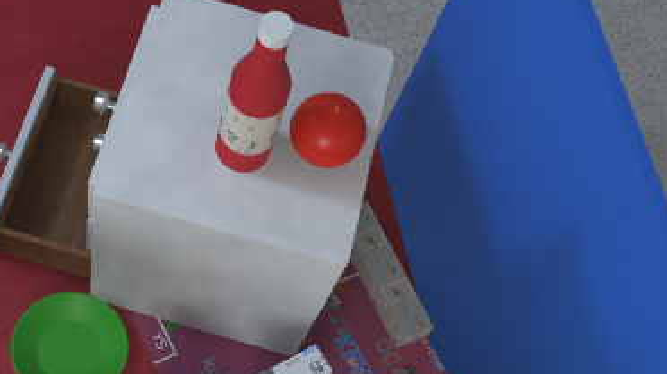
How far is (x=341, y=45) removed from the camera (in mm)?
1263

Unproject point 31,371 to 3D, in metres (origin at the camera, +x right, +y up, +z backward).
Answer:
(-0.372, -0.228, -1.312)

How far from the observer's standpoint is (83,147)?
4.786ft

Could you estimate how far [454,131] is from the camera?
78.72 inches

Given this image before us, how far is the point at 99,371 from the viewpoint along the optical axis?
1.336m

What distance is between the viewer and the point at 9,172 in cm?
133.3

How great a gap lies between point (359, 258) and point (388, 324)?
0.095m

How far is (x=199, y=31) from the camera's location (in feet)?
4.044

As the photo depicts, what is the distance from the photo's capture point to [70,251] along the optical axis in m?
1.320

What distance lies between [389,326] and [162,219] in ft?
1.385

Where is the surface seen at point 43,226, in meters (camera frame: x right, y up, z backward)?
(-0.378, -0.052, -1.396)

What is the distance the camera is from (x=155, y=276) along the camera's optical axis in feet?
4.170

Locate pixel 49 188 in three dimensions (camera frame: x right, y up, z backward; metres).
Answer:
(-0.378, -0.002, -1.421)

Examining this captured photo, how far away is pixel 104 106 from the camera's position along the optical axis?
1221 millimetres
